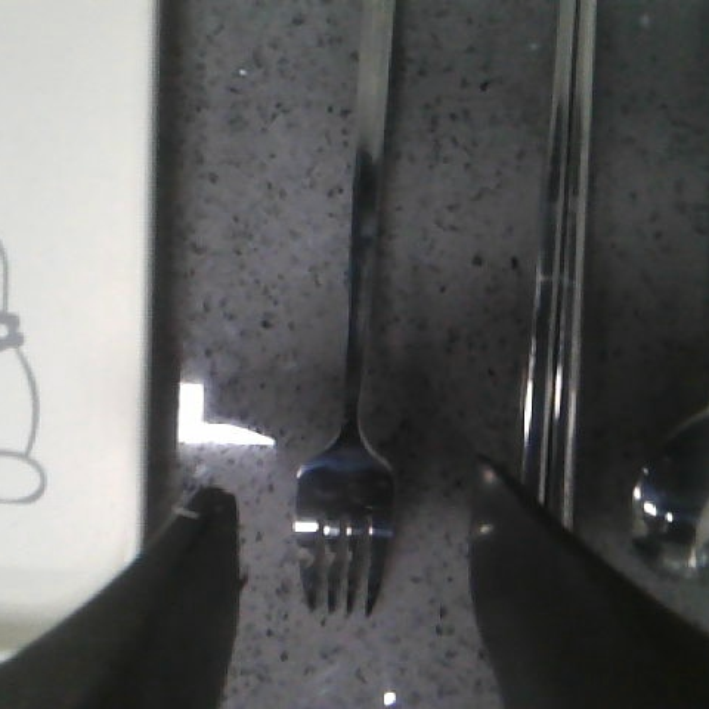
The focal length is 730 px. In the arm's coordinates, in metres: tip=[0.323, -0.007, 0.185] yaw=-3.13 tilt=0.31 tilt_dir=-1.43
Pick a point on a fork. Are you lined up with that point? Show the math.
Fork: pixel (343, 531)
Spot straight below the gripper: (371, 453)
Error right in the image ≈ -0.007 m
Error up in the image ≈ -0.019 m
Image right, in the arm's axes = (cos(yaw), sin(yaw)) = (cos(-3.13), sin(-3.13)) = (-1.000, -0.012)
Image up, in the arm's axes = (-sin(yaw), cos(yaw)) = (0.012, -1.000)
Move = error right * image right + error up * image up = -0.007 * (-1.000, -0.012) + (-0.019) * (0.012, -1.000) = (0.007, 0.019) m
Goal = tip + move = (0.323, -0.007) + (0.007, 0.019) = (0.330, 0.012) m
Length of the move = sqrt(0.007^2 + 0.019^2) = 0.02025 m
Lined up (within 0.02 m)? 0.02025 >= 0.02, so no
